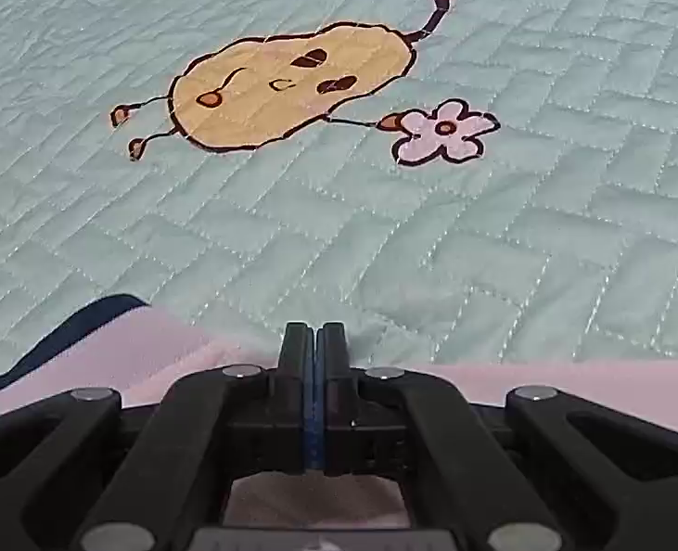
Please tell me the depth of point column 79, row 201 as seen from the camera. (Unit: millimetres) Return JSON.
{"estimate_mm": 210}
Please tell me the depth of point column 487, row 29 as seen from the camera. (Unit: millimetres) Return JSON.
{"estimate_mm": 230}
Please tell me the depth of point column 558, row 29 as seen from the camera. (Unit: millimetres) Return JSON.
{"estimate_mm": 221}
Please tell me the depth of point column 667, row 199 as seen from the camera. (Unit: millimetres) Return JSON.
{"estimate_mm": 158}
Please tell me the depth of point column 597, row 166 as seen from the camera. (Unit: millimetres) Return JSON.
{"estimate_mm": 172}
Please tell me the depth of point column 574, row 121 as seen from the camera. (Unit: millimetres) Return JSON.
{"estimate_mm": 187}
